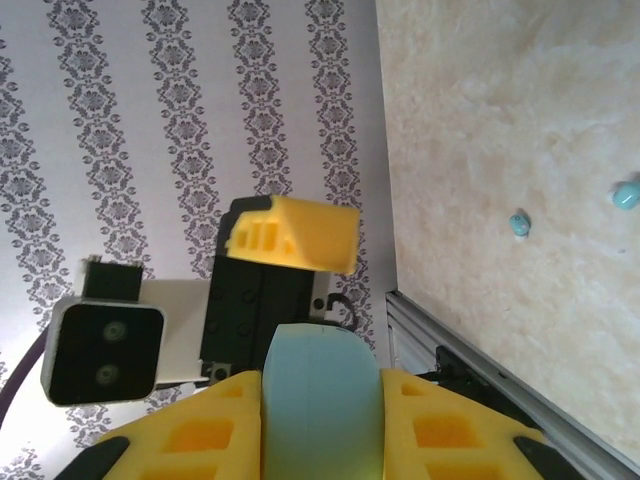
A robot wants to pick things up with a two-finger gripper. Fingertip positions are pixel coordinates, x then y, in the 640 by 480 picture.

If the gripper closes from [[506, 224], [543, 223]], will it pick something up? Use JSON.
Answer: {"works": true}

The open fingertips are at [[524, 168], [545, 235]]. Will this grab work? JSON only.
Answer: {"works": false, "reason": "misses"}

